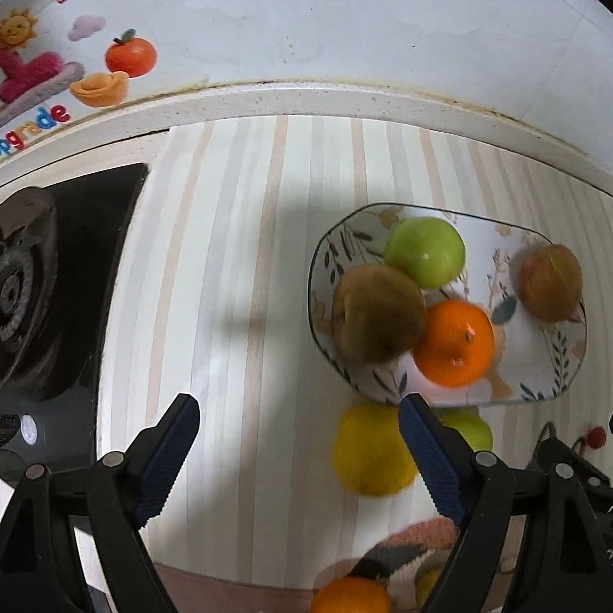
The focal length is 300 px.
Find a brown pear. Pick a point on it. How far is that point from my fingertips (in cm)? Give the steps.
Where the fingertips would meet: pixel (296, 393), depth: about 13.1 cm
Brown pear: pixel (377, 313), depth: about 16.4 cm
Ahead = object depth - fingertip depth = 16.4 - 13.1 = 3.3 cm
Right of the fingertips: about 4.5 cm
Down from the fingertips: about -3.5 cm
Distance = sqrt(ahead^2 + right^2 + down^2) = sqrt(3.3^2 + 4.5^2 + (-3.5)^2) = 6.6 cm
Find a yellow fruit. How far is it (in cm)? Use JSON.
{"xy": [369, 449], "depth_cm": 16.1}
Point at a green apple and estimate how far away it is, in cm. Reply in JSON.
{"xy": [424, 251], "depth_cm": 18.8}
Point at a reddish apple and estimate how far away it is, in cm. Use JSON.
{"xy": [551, 281], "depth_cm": 17.6}
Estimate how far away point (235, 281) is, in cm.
24.7
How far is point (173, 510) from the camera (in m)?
0.203
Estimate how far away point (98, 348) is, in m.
0.235
